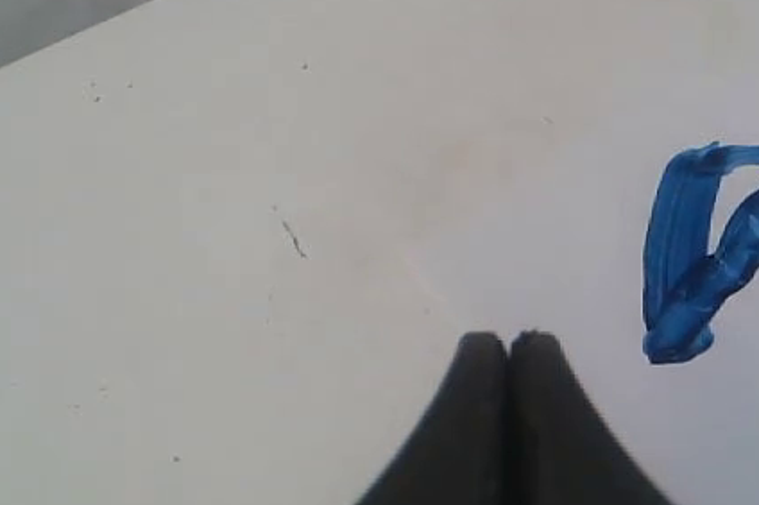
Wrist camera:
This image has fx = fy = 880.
Prompt: Is the blue paint @ (690, 282) less than 40 centimetres from the gripper's fingertips?
Response: yes

